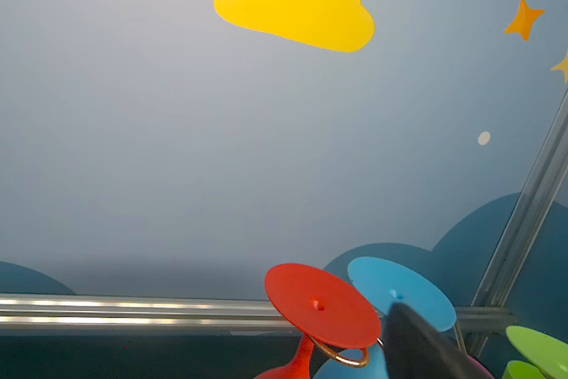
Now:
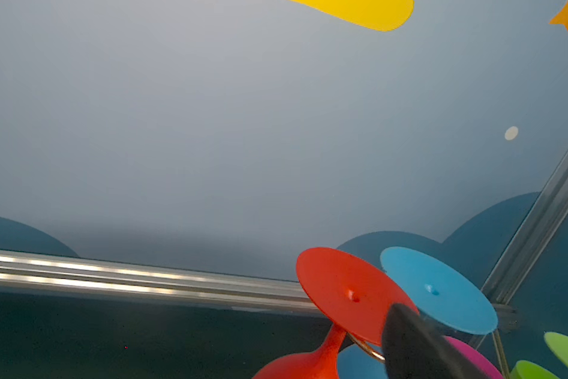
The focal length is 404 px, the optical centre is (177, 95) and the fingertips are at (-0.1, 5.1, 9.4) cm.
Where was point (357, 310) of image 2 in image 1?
[322, 318]
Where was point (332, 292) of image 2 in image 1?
[298, 303]
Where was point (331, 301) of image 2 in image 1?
[297, 312]
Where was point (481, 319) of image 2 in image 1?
[442, 317]
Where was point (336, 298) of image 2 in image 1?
[302, 309]
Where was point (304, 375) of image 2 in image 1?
out of view
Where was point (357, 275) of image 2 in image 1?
[321, 286]
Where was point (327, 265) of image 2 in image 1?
[292, 278]
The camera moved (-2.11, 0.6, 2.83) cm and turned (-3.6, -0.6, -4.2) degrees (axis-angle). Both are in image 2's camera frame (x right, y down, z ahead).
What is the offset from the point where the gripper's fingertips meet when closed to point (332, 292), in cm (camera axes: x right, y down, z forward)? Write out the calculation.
Same point in image 1: (298, 303)
Lens distortion: small
Corrected for the turn = (298, 303) rotated by (3.6, 0.6, 4.2) degrees = (285, 281)
Parallax in x = 285 - 332 = -47 px
Pixels from centre = 285 - 177 = 108 px
Depth = (focal length * move right - pixels from centre * move ahead) / parallax = (404 * (-2.11) - 108 * 2.83) / (-47) = (-852.44 - 305.64) / (-47) = -1158.08 / (-47) = 24.6 cm
Right of the camera ~ 9.5 cm
Down from the camera ~ 11.1 cm
From the fingertips = (right, down, depth) - fingertips = (9.5, 11.1, 24.6) - (-0.1, 5.1, 9.4) = (9.6, 6.0, 15.2) cm
Would the fingertips close on that exact spot? no
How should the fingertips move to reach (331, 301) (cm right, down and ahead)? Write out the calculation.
Same point in image 1: (297, 312)
Lens distortion: small
Corrected for the turn = (297, 312) rotated by (3.6, 0.6, 4.2) degrees = (283, 289)
Parallax in x = 283 - 331 = -48 px
Pixels from centre = 283 - 177 = 106 px
Depth = (focal length * move right - pixels from centre * move ahead) / parallax = (404 * (-2.11) - 106 * 2.83) / (-48) = (-852.44 - 299.98) / (-48) = -1152.42 / (-48) = 24.0 cm
Right of the camera ~ 9.2 cm
Down from the camera ~ 11.3 cm
From the fingertips = (right, down, depth) - fingertips = (9.2, 11.3, 24.0) - (-0.1, 5.1, 9.4) = (9.3, 6.2, 14.6) cm
Would the fingertips close on that exact spot? no
